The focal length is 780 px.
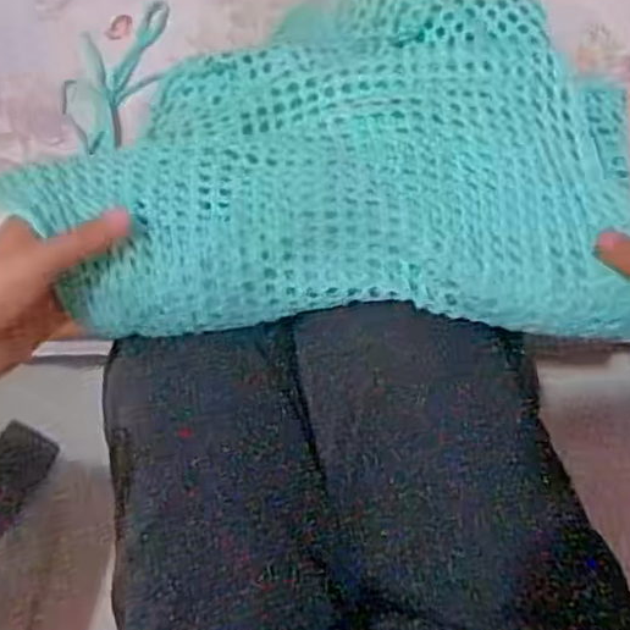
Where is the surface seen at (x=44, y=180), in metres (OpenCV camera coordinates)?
(-0.156, -0.078, 0.452)

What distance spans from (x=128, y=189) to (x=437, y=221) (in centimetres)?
18.1

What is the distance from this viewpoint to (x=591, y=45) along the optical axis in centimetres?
55.0

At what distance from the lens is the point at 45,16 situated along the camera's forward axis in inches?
22.38

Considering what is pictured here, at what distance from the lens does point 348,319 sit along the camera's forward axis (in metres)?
0.522

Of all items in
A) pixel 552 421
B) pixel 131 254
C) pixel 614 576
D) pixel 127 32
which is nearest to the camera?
pixel 131 254

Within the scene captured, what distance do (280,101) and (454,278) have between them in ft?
0.511

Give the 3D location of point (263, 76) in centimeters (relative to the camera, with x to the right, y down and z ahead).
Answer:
(-3.3, -15.4, 50.0)

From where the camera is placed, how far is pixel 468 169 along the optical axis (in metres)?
0.459

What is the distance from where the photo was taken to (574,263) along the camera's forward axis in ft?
1.464

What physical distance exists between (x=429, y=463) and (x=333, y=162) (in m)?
0.207

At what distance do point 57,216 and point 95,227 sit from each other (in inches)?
0.83

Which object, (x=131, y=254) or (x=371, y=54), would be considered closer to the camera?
(x=131, y=254)

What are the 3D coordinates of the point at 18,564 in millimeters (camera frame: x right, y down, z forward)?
(-312, 263, 835)

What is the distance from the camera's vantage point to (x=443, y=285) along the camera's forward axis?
45.2cm

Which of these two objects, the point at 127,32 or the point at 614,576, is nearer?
the point at 614,576

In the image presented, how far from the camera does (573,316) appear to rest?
17.89 inches

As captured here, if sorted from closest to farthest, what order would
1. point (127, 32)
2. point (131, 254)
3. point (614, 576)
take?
point (131, 254), point (614, 576), point (127, 32)

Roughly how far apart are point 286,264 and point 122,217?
0.097 m

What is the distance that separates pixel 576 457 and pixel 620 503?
70 millimetres

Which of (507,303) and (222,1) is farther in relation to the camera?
(222,1)

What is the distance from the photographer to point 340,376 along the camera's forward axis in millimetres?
520

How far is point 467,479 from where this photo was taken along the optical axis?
515 millimetres
